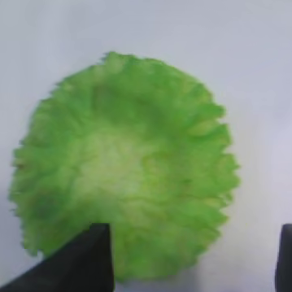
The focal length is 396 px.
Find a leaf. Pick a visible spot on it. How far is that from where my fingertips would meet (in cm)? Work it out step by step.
Where the fingertips would meet: pixel (194, 252), depth ≈ 12.2 cm
Leaf: pixel (126, 198), depth ≈ 20.0 cm
Ahead = object depth − fingertip depth = 20.0 − 12.2 = 7.8 cm
Right of the fingertips ≈ -3.5 cm
Down from the fingertips ≈ -1.2 cm
Total distance = √(ahead² + right² + down²) = √(7.8² + (-3.5)² + (-1.2)²) = 8.6 cm
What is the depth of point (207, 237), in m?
0.192
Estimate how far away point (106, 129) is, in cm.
20.3
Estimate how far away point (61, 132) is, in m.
0.206
